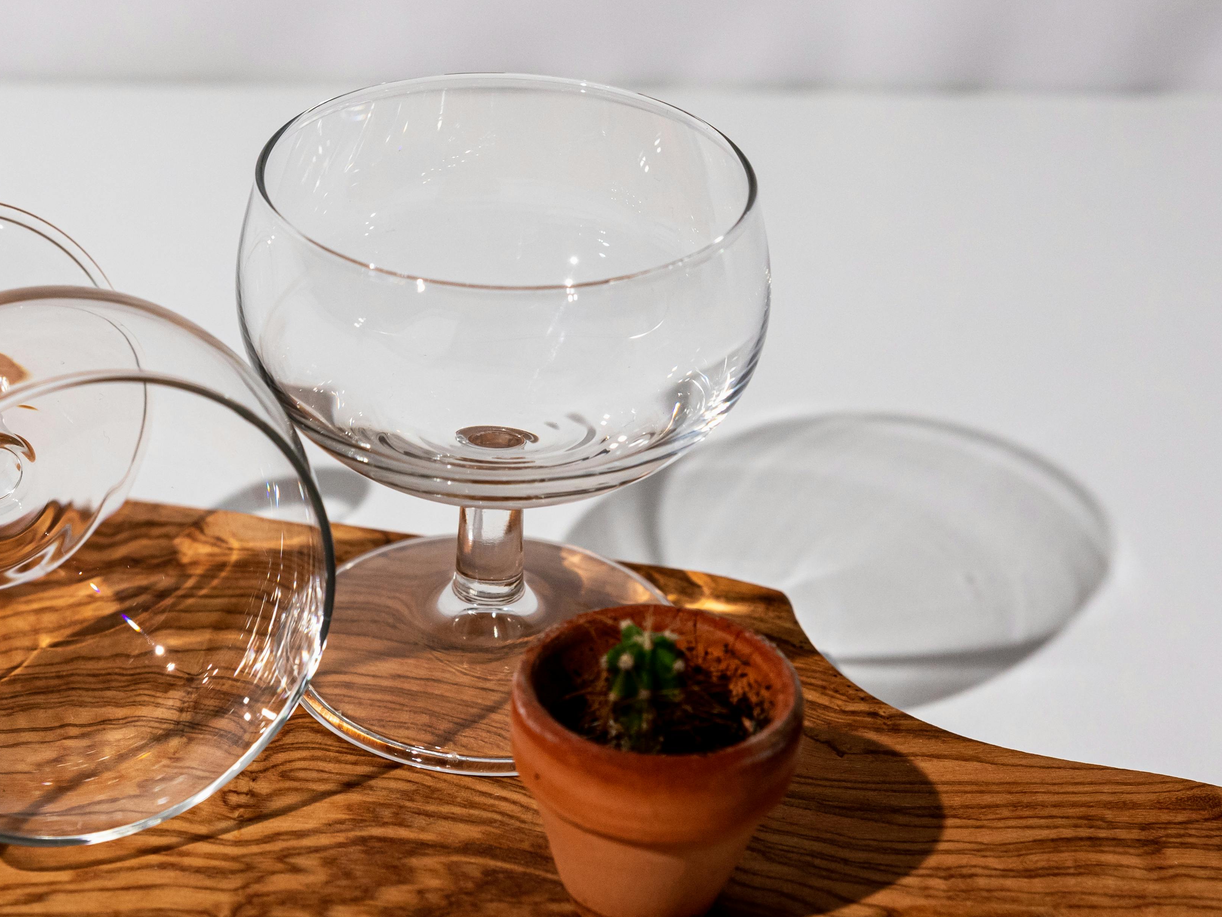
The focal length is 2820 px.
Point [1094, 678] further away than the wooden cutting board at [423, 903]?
yes
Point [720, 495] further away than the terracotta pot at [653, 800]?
yes
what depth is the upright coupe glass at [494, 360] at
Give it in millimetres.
Estimated at 515mm.
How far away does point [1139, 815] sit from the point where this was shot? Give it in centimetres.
Around 50.9cm.
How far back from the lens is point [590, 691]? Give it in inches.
Depth: 18.9in.
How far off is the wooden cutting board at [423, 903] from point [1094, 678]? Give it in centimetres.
Looks like 17.5cm.
